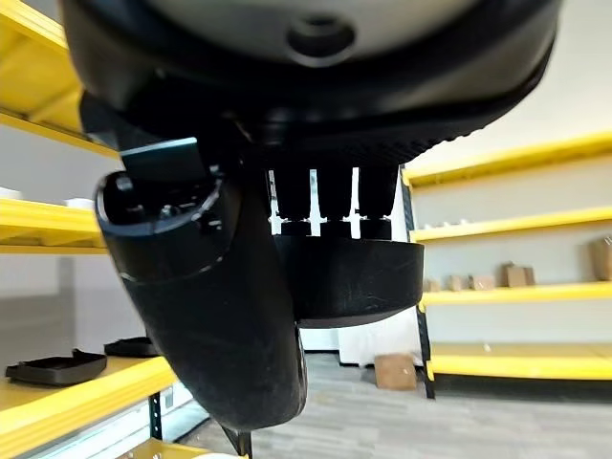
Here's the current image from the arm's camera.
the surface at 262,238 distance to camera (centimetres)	7.6
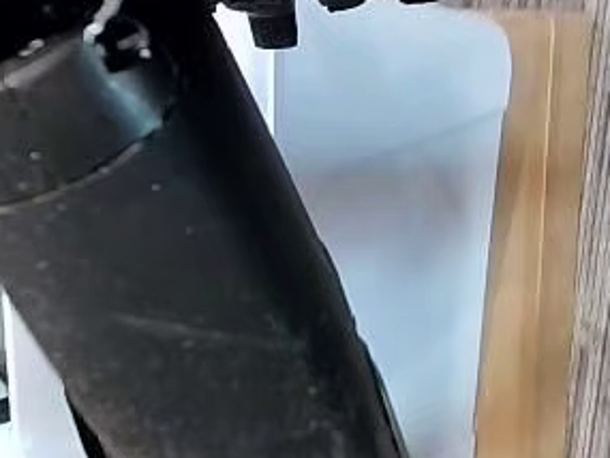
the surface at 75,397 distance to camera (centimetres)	8.3
